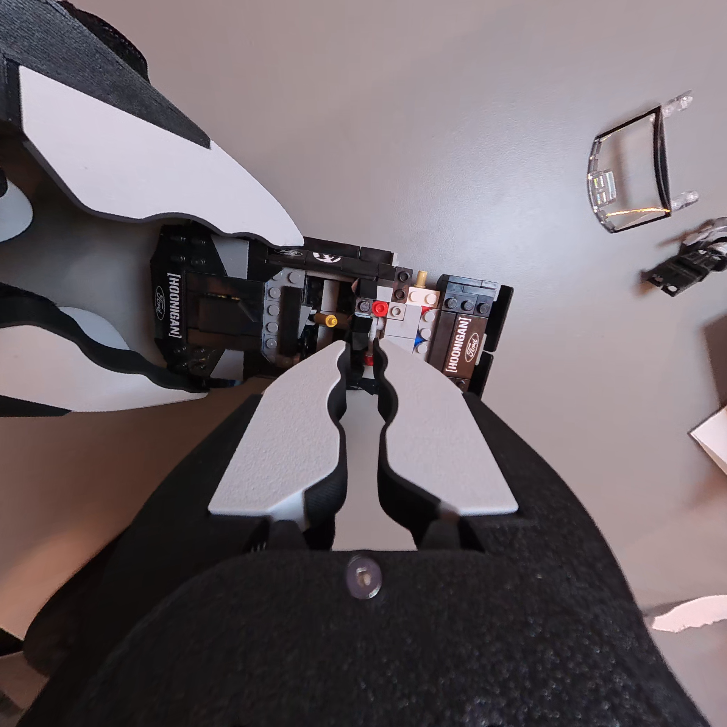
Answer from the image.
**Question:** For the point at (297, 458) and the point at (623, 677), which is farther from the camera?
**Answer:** The point at (297, 458)

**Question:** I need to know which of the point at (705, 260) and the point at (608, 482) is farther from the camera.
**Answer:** The point at (608, 482)

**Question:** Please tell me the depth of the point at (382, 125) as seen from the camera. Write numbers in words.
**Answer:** One hundred forty-one millimetres

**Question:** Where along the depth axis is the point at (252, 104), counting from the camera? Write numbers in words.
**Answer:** One hundred thirty-five millimetres

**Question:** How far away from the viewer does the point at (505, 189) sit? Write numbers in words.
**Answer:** One hundred fifty-four millimetres

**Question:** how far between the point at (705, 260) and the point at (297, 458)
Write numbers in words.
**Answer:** Two hundred twenty-seven millimetres

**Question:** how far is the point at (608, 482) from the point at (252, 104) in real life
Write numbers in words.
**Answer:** Three hundred sixteen millimetres

